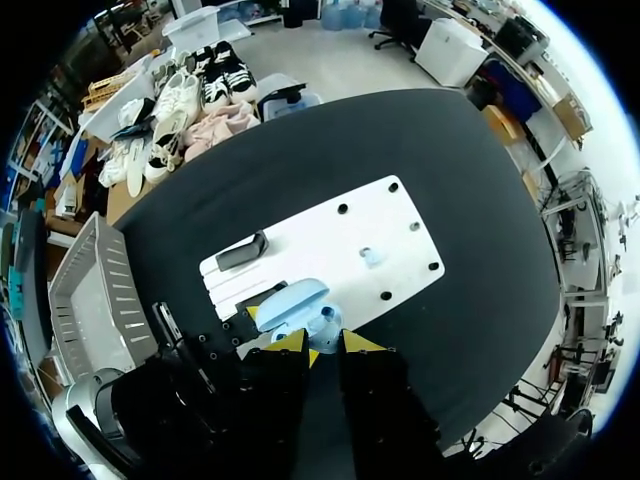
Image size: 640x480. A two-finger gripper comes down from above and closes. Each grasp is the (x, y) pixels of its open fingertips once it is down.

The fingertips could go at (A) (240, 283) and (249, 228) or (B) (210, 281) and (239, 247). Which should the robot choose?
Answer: A

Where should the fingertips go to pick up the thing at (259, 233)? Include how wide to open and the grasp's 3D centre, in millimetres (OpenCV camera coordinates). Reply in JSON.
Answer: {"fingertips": [[240, 238], [253, 270]], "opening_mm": 43, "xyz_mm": [-94, 4, 241]}

